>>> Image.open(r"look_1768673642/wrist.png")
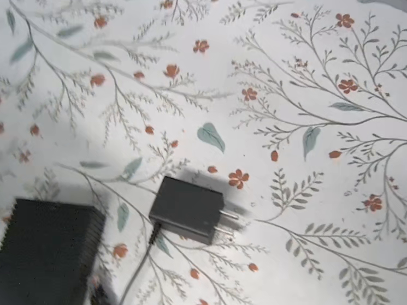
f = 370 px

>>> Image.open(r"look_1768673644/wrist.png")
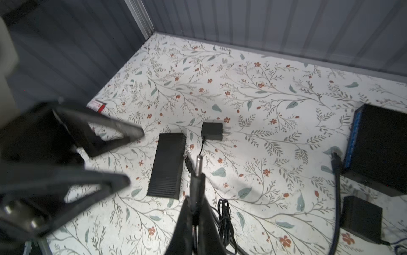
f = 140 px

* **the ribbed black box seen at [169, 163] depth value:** 13 inches
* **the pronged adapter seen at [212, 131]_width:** 2 inches
